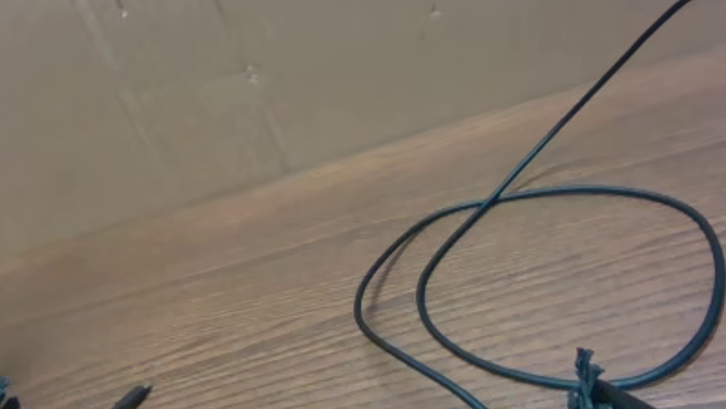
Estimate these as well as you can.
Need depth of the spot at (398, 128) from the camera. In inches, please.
24.8
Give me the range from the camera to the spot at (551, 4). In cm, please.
56.9
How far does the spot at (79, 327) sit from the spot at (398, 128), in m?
0.371
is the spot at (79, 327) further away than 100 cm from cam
no
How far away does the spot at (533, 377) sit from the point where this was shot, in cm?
32.1
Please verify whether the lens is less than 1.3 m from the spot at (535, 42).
yes
